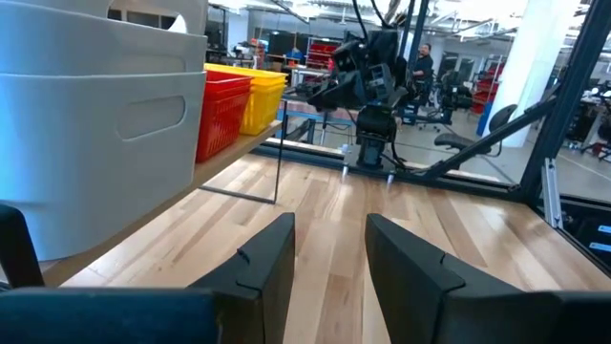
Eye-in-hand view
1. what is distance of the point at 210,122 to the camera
0.26 meters
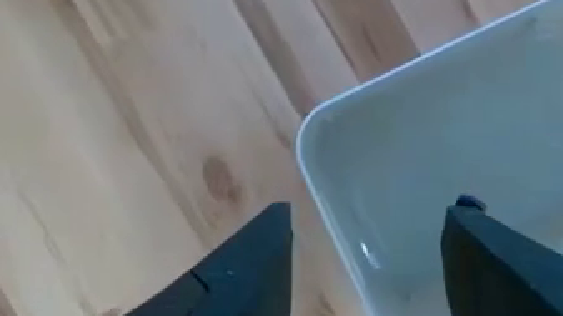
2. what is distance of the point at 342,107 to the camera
0.34 meters
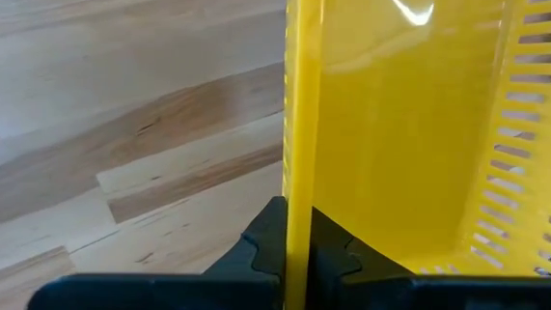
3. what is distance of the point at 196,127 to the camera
0.27 meters
